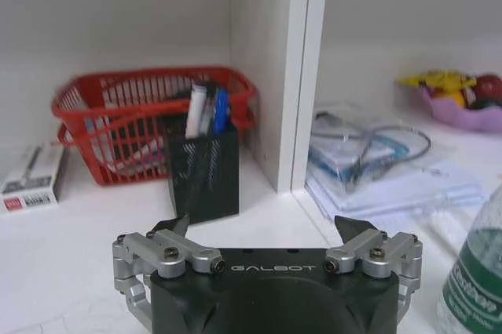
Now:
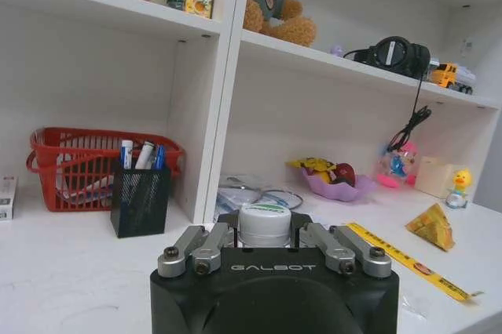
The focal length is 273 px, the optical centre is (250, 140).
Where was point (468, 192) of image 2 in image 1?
out of view
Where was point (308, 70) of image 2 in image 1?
out of view
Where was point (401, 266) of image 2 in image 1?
out of view
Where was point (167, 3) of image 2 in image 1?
out of view
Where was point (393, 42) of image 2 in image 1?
out of view
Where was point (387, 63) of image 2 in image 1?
out of view
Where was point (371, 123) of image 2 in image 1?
out of view
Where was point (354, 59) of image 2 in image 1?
out of view
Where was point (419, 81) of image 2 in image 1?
out of view
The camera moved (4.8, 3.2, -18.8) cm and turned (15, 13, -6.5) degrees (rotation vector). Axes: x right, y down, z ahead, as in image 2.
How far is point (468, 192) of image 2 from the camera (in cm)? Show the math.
Same point in image 1: out of view, so can't triangulate
Depth by eye ≈ 96.8 cm
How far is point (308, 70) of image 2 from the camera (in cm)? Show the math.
Same point in image 1: out of view, so can't triangulate
Depth by eye ≈ 76.3 cm
